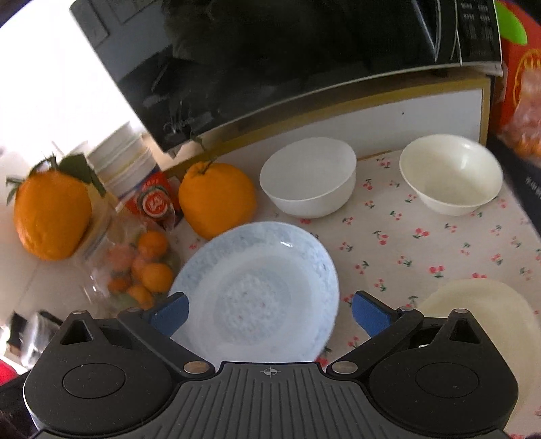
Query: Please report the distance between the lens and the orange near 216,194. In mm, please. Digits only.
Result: 266
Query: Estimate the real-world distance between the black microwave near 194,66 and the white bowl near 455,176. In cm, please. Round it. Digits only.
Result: 31
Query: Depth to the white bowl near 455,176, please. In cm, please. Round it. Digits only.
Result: 23
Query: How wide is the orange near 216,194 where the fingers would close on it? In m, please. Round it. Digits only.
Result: 0.09
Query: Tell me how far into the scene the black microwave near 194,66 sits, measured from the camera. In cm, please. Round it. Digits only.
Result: 20
